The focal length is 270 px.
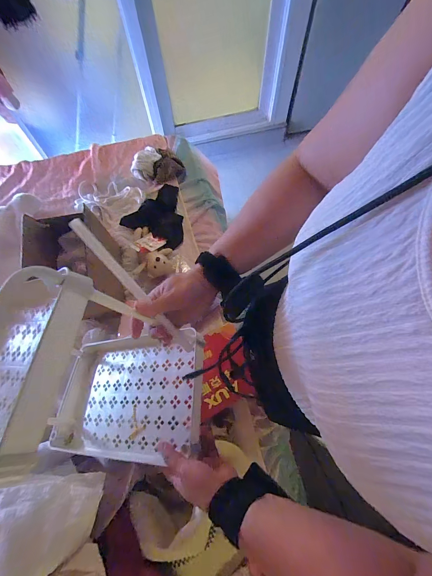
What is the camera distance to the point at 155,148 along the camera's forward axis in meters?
0.93

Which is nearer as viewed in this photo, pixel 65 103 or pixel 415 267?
pixel 415 267

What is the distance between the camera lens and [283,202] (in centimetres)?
32.3

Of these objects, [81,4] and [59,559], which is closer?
[59,559]

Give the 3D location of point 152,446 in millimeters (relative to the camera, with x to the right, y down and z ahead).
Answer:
(-102, 254, 427)

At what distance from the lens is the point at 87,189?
2.986ft

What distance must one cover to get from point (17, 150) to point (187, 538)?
1952 millimetres

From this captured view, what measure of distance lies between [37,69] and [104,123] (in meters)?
0.39

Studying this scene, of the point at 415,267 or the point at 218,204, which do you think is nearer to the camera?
the point at 415,267

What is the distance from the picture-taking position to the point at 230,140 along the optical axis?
1.59 metres

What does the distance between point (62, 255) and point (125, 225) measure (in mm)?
221

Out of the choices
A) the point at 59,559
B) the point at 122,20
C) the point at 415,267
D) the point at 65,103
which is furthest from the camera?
the point at 65,103

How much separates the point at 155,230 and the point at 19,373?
1.891ft

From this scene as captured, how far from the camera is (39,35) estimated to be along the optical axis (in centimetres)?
106.0

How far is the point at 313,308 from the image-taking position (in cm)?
21.5

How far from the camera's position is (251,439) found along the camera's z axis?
24.05 inches

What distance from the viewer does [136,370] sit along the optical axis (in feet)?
1.69

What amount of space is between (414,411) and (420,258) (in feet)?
0.28

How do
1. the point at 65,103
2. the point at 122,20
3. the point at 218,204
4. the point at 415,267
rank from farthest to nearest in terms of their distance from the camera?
the point at 65,103
the point at 122,20
the point at 218,204
the point at 415,267

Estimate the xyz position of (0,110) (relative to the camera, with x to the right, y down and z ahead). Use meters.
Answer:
(-1.045, -0.859, 1.264)

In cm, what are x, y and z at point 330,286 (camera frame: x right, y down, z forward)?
(8.5, -0.1, 19.9)

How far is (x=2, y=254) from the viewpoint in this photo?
802 mm

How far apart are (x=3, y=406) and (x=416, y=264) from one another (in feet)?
1.41
